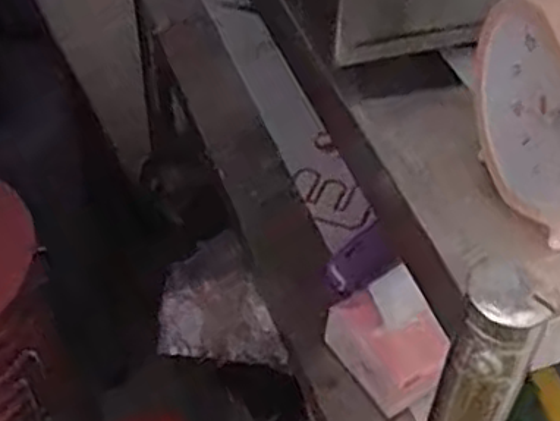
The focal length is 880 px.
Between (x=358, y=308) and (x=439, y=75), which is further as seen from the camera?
(x=358, y=308)

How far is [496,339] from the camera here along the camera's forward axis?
376mm

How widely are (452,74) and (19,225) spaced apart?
2.277ft

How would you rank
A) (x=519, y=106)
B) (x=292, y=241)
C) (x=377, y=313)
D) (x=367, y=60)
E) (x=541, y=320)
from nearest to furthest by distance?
(x=541, y=320), (x=519, y=106), (x=367, y=60), (x=377, y=313), (x=292, y=241)

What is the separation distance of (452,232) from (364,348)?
25.2 cm

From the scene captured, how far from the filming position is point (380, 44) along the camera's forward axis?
18.53 inches

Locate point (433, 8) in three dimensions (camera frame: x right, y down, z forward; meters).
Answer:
(0.082, -0.108, 0.462)

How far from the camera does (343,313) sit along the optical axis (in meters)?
0.68

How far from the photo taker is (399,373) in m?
0.65

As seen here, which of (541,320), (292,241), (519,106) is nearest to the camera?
(541,320)

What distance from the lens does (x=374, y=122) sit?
511 mm

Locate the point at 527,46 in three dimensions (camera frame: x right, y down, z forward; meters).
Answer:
(0.112, -0.075, 0.392)

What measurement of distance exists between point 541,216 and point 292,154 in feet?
1.48

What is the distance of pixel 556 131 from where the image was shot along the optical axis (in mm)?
392

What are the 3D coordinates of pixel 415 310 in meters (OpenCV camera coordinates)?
(0.099, 0.073, 0.638)

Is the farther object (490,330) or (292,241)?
(292,241)

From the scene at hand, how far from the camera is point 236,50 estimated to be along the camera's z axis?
104.6cm

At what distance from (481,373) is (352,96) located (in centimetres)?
18.2

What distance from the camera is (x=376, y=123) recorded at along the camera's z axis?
1.678 ft

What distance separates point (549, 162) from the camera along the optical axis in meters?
0.40

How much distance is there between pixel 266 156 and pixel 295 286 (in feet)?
0.46

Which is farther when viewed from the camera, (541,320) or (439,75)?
(439,75)

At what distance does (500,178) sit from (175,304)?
0.58m
